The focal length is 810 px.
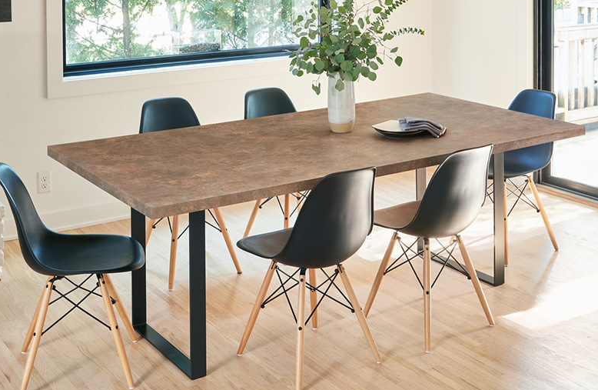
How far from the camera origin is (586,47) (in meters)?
5.17

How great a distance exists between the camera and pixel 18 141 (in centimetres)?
469

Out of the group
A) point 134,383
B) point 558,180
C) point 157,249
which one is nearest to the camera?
point 134,383

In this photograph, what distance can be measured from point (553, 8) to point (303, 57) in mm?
2488

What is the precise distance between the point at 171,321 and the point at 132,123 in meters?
1.81

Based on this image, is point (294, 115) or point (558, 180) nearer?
point (294, 115)

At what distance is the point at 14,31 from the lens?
4.54 meters

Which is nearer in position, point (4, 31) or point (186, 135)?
point (186, 135)

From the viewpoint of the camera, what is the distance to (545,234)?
4.60 m

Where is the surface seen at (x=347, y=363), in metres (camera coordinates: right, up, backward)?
(0.19, -0.66, -3.19)

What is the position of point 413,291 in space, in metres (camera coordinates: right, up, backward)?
(0.54, -0.46, -3.86)

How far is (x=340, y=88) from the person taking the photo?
355 centimetres

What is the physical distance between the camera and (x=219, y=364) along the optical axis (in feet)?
10.5

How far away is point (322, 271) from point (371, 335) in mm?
782

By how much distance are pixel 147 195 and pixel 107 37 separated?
248 centimetres

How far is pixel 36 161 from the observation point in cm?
478

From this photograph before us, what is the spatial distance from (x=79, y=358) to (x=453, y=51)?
382cm

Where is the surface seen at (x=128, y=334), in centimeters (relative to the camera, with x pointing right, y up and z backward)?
(-72, -59, -345)

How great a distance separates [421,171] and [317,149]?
1.16 metres

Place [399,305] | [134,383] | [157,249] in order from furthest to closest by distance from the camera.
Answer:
[157,249]
[399,305]
[134,383]

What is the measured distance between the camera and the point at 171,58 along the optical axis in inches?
206

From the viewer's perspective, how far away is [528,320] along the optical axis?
3.54m

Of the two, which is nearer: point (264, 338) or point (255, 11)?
point (264, 338)
